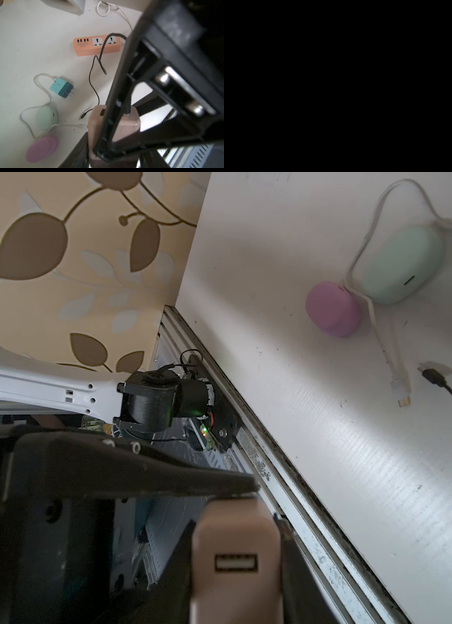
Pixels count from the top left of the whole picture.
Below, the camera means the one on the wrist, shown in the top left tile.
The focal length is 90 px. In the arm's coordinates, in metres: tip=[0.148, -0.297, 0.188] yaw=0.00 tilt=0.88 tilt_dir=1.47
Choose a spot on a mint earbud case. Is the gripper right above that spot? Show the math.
Mint earbud case: pixel (47, 118)
Where the gripper would land: (114, 136)
Gap right in the picture ~ -0.151 m
Gap up in the picture ~ 0.028 m
Picture right, in the arm's axes = (cos(yaw), sin(yaw)) = (cos(0.00), sin(0.00)) = (1.000, 0.000)
Picture up, in the arm's axes = (-sin(yaw), cos(yaw)) = (0.000, 1.000)
Move = gap right * picture right + gap up * picture up = -0.151 * (1.000, 0.000) + 0.028 * (0.000, 1.000) = (-0.151, 0.028) m
Target = tip + move = (0.148, -0.297) + (-0.151, 0.028) = (-0.003, -0.269) m
Distance to move = sqrt((-0.151)**2 + 0.028**2) = 0.154 m
Lined up (within 0.02 m)? 0.154 >= 0.02, so no
